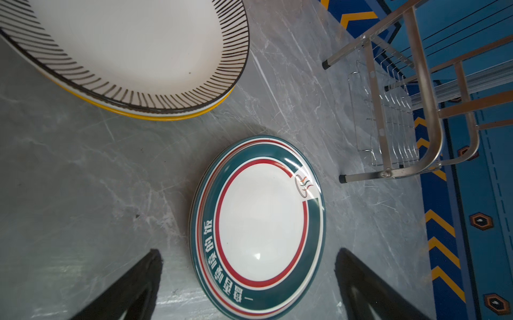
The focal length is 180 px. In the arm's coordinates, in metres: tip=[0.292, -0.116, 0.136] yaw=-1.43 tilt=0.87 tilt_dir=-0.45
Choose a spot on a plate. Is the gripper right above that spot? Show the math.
Plate: pixel (257, 222)
Where the gripper would land: (198, 233)
Error right in the image ≈ 0.080 m
Error up in the image ≈ 0.003 m
Image right, in the arm's axes = (cos(yaw), sin(yaw)) = (cos(-1.43), sin(-1.43)) = (0.140, -0.990)
Image up, in the arm's axes = (-sin(yaw), cos(yaw)) = (0.990, 0.140)
Move = error right × image right + error up × image up = 0.080 × (0.140, -0.990) + 0.003 × (0.990, 0.140) = (0.014, -0.079) m
Goal = tip + move = (0.292, -0.116) + (0.014, -0.079) = (0.306, -0.195) m
Length of the move = √(0.014² + (-0.079)²) = 0.080 m
Lined up (within 0.02 m)? 0.080 ≥ 0.02, so no
